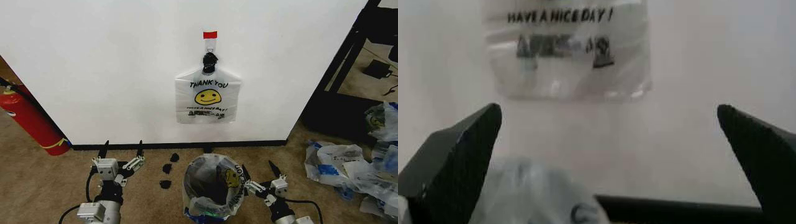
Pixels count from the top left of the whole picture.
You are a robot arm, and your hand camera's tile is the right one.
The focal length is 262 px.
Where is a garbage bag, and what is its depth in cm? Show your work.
Location: (565, 18)
Edges: (480, 10), (646, 2)
Size in the image = sqrt((646 - 480)^2 + (10 - 2)^2) = 166 px
True size ≈ 29.9 cm
Distance from the camera = focal length * true size / size in the image = 262 * 29.9 / 166 = 47.2 cm
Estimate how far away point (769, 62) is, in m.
0.40
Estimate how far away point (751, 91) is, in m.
0.42
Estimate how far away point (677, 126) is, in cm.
47.1
